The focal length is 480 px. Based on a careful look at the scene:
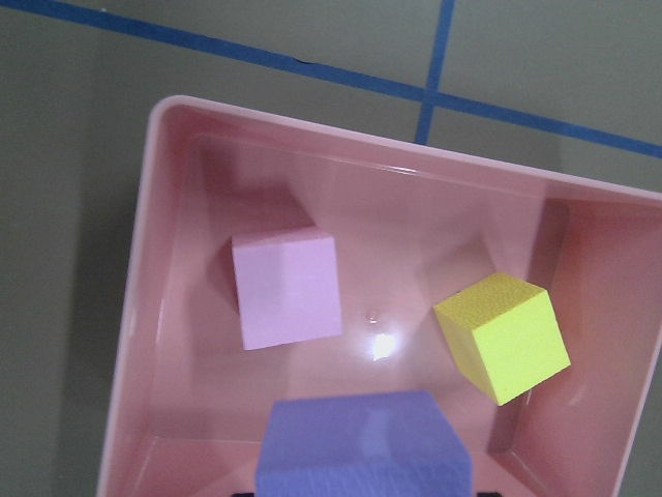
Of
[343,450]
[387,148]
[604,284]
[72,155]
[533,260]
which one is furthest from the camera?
[533,260]

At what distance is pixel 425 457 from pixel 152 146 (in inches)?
7.06

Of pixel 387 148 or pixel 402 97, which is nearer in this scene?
pixel 387 148

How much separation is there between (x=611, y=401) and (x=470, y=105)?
22.8cm

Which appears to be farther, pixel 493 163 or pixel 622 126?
pixel 622 126

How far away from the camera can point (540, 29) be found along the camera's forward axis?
1.182 feet

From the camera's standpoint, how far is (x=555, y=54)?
0.37m

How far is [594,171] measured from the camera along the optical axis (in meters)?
0.39

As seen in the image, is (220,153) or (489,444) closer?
(220,153)

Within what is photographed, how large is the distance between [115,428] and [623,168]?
0.41 metres

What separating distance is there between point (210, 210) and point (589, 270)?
275 mm

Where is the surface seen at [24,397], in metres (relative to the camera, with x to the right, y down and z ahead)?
(-0.211, 0.101, 0.328)

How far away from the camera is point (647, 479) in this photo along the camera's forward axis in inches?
17.86

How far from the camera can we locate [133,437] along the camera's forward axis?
0.985ft

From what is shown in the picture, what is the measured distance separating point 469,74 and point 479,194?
0.291 feet

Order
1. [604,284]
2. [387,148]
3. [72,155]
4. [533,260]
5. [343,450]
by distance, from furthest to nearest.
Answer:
[533,260] → [604,284] → [72,155] → [387,148] → [343,450]

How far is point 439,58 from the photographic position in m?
0.35

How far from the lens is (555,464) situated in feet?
1.16

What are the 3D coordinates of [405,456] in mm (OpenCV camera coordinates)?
(28, 76, 178)

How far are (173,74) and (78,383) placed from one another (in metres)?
0.22

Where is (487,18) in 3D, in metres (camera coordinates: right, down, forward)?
(0.115, -0.170, 0.351)

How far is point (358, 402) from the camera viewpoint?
20.0cm

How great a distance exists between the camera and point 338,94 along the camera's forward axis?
0.34 metres
